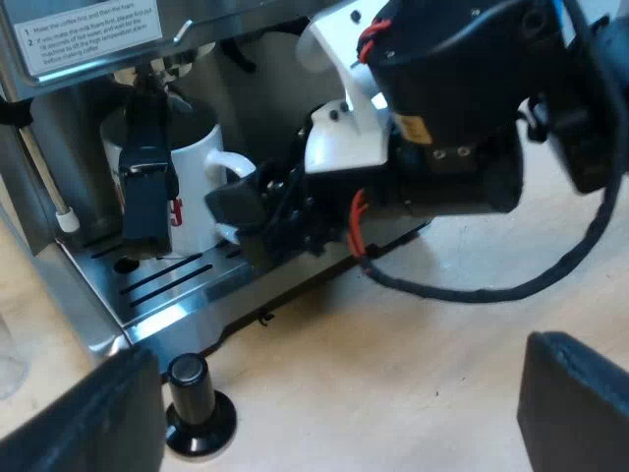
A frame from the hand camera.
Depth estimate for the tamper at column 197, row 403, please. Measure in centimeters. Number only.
37.2
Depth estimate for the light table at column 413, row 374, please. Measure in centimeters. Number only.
44.7
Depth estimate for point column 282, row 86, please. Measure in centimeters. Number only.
52.5
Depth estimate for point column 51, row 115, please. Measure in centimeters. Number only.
40.0
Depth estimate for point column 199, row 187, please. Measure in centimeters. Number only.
41.7
